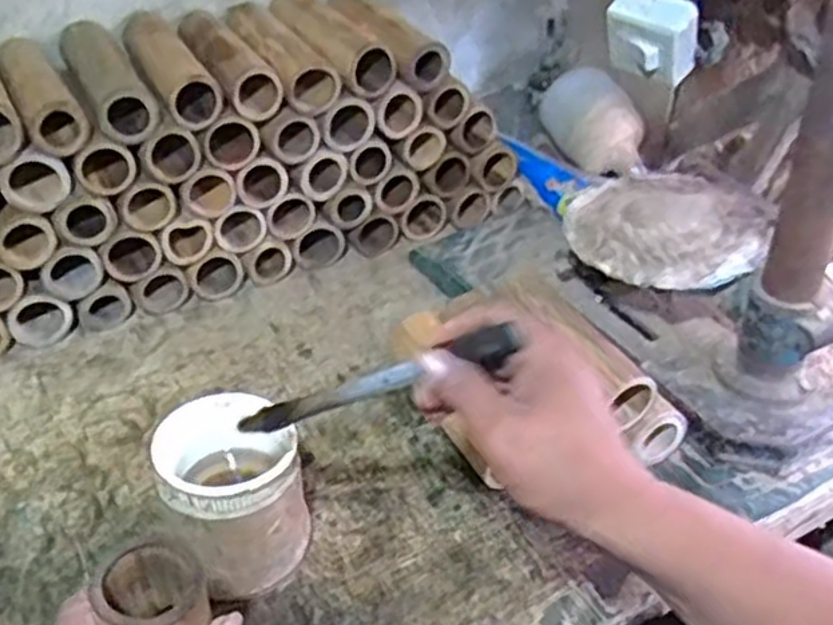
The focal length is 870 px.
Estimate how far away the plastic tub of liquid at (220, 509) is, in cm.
63.8
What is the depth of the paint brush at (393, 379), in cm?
48.2
